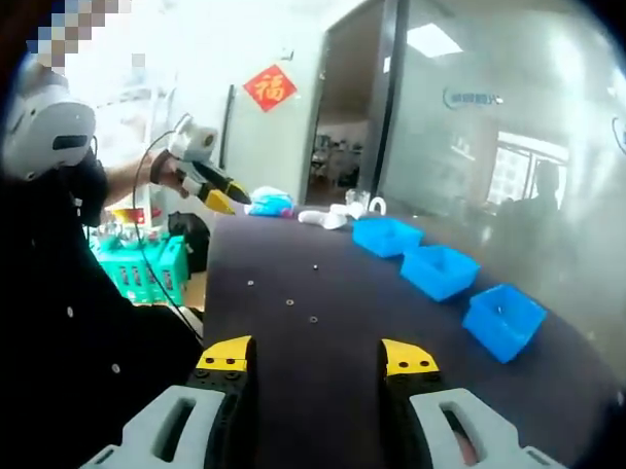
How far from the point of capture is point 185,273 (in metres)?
1.378

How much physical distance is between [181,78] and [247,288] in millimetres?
1966

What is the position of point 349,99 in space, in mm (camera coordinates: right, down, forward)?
(235, -910, 1247)

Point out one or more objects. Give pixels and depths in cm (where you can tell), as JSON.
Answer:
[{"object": "red diamond-shaped paper decoration", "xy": [271, 88], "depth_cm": 146.9}, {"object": "dark-framed open doorway", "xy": [343, 141], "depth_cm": 143.1}, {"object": "bright rectangular ceiling light panel", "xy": [435, 39]}, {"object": "white wall", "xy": [290, 141], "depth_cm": 169.2}]

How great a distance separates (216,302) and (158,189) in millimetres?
1766

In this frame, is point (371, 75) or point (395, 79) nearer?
point (395, 79)

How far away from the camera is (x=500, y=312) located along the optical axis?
288 millimetres

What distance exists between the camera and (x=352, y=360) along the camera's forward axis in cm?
20.8

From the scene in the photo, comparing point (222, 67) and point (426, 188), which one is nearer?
point (426, 188)

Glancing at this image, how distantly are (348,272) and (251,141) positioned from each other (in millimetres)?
1580

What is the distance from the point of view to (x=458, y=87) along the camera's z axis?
1.667ft

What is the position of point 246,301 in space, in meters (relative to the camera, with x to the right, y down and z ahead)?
(-0.092, 0.092, 0.281)

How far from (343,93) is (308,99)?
39.8 cm

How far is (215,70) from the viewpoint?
1.288 meters

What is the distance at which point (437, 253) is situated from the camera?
1.461 ft

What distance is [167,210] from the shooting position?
1621 millimetres

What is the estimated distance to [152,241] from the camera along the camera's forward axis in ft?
4.042

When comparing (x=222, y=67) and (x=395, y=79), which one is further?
(x=222, y=67)
